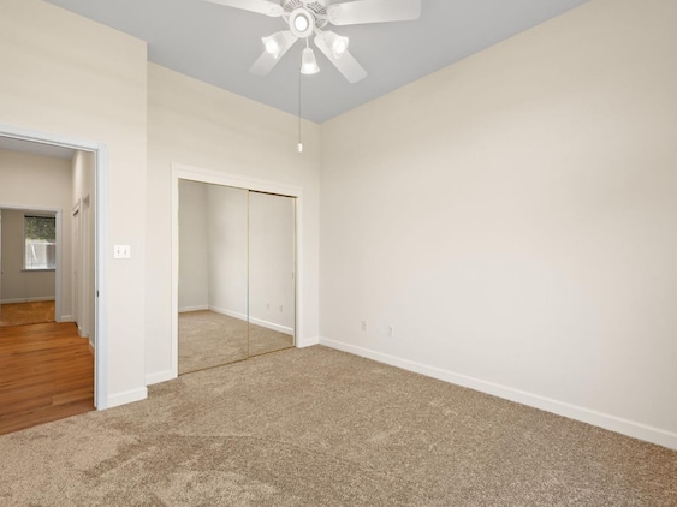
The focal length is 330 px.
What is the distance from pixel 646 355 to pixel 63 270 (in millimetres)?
8338

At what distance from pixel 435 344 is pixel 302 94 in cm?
318

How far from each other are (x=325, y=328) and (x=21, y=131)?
360 cm

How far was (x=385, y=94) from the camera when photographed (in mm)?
3844

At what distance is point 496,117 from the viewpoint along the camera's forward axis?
291cm

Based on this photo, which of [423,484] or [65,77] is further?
[65,77]

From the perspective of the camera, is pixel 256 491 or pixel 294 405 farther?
pixel 294 405

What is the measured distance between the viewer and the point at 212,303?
3916 mm

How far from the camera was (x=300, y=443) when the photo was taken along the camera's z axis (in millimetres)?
2191

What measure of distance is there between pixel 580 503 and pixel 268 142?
4.25 metres

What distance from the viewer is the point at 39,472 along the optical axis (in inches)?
76.2

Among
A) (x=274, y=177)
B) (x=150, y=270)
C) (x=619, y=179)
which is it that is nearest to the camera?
(x=619, y=179)

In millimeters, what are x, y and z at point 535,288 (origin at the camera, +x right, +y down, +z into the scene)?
(1646, 294, 2667)

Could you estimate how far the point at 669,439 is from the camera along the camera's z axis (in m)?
2.07

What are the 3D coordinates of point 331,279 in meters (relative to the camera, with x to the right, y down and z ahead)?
(-0.09, 0.36, 4.55)

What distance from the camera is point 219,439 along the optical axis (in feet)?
7.40

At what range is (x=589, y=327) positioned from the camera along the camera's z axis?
2390mm

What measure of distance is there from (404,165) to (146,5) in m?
2.61

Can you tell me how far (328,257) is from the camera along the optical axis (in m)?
4.58

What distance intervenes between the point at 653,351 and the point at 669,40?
2.06m

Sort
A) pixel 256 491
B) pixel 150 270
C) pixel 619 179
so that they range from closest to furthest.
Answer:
pixel 256 491, pixel 619 179, pixel 150 270

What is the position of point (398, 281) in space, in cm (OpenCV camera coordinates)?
(70, 32, 373)
